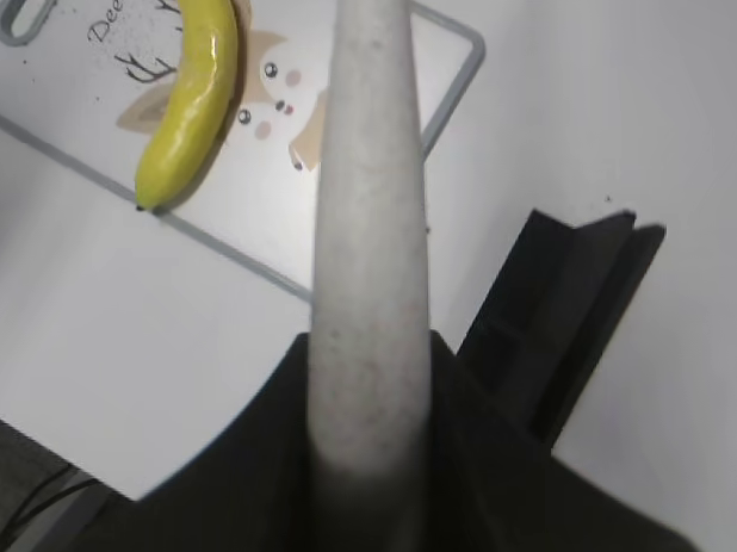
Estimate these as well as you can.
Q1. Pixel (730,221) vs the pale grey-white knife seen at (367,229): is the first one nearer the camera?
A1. No.

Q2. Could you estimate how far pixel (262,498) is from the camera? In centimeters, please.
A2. 6.6 centimeters.

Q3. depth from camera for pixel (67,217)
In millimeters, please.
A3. 440 millimeters.

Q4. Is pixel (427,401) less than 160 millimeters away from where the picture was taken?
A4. Yes.

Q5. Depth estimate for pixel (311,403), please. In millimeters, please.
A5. 88 millimeters.

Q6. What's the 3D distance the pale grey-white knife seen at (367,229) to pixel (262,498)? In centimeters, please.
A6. 3.5 centimeters.

